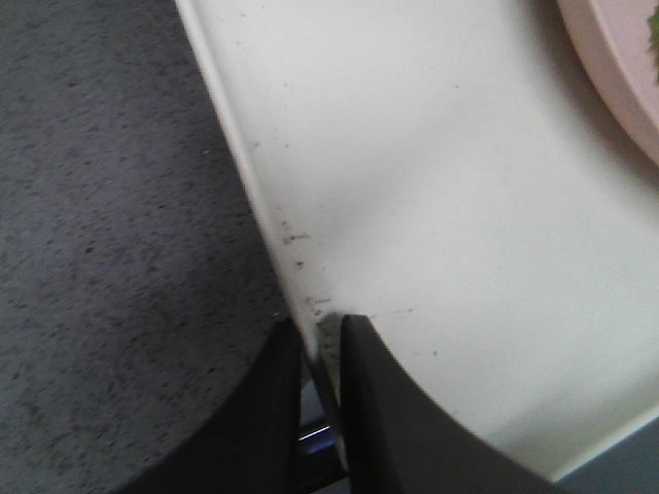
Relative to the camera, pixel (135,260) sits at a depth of 26.9 cm.
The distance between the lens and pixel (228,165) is 28.6 cm.
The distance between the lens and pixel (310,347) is 12.7 cm.
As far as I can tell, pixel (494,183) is 14.4 cm from the camera.
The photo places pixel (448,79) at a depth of 14.2 cm.
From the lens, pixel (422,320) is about 13.6 cm away.
